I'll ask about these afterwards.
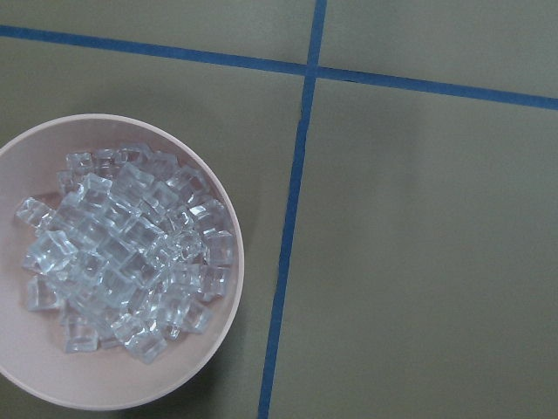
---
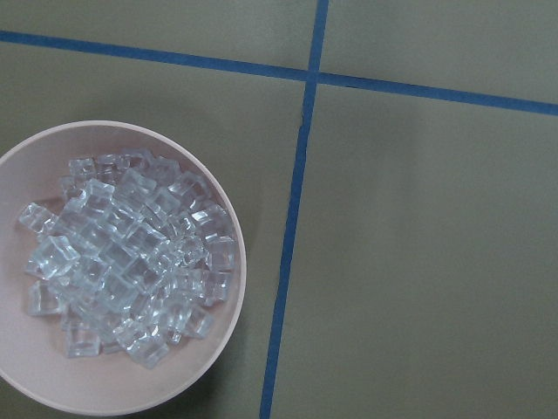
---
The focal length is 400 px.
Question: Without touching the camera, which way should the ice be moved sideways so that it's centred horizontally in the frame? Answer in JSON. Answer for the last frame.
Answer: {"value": "right"}

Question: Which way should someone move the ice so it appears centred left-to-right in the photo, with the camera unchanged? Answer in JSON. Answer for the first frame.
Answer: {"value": "right"}

